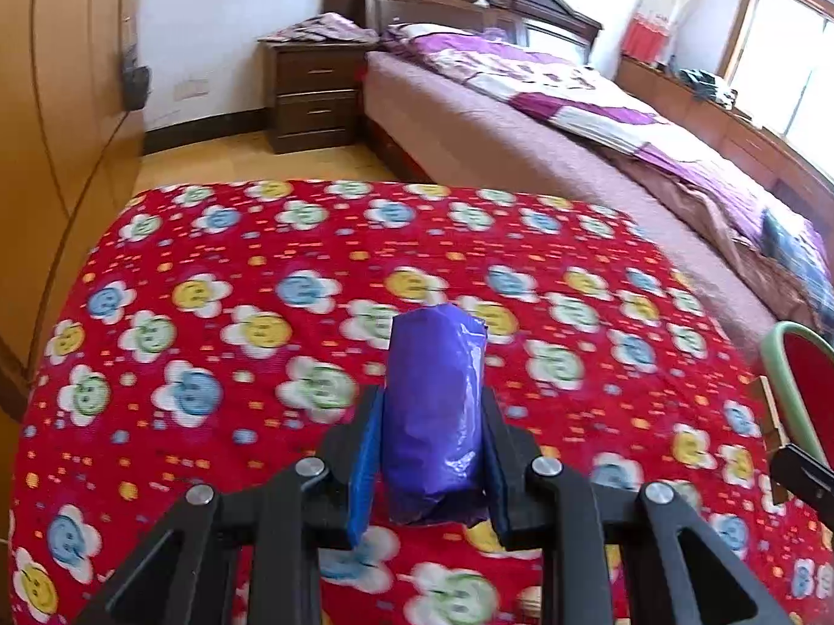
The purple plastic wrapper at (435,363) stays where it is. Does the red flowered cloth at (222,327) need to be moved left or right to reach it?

Right

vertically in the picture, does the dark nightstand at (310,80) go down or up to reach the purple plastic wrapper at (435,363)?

Down

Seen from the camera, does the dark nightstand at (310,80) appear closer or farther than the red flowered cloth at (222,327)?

Farther

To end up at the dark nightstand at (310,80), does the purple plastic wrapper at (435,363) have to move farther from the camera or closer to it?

Farther

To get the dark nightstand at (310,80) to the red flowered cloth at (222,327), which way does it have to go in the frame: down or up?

Down

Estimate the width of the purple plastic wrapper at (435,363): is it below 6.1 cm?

Yes

